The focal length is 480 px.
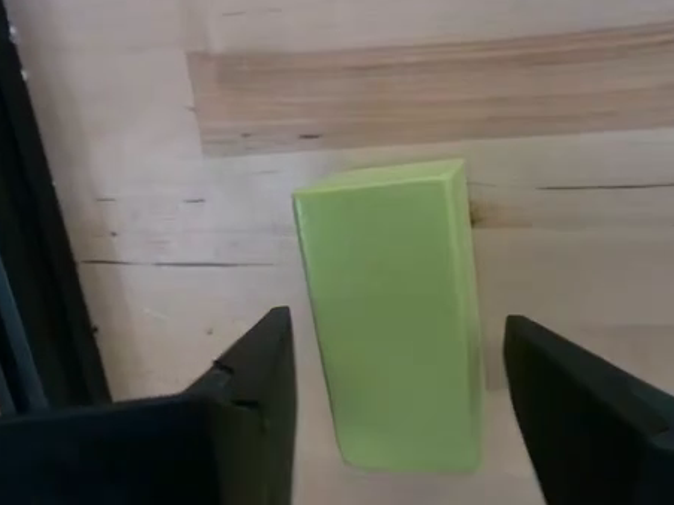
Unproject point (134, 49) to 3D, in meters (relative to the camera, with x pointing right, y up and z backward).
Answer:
(-0.048, 0.049, -0.122)

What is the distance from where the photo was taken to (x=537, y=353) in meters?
0.082

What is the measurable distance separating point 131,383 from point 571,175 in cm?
13.7

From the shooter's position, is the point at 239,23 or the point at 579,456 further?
the point at 239,23

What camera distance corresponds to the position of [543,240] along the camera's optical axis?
3.95 inches

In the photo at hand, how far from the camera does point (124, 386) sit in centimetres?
15.6

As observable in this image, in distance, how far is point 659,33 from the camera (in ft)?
0.269

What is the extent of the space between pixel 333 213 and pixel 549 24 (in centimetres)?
5.5

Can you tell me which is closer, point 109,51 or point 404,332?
point 404,332

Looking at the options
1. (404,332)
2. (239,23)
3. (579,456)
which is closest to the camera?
(579,456)

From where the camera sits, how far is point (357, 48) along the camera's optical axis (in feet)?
0.340

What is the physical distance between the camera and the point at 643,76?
0.279 ft

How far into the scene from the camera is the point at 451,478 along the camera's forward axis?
0.124 metres

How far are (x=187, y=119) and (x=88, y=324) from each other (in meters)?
0.072

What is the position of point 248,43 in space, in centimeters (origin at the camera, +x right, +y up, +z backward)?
(-2.0, 4.7, -11.2)

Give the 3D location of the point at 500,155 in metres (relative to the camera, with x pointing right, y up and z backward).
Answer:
(0.035, 0.021, -0.099)

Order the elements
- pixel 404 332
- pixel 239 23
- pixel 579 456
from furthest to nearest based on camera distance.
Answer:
pixel 239 23, pixel 404 332, pixel 579 456

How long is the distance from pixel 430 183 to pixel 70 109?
10.3 centimetres

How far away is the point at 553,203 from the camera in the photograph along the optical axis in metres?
0.098

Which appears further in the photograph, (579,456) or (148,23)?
(148,23)

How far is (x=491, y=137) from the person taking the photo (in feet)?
0.324

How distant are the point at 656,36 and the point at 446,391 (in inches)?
3.03

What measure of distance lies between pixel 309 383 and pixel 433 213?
0.229ft
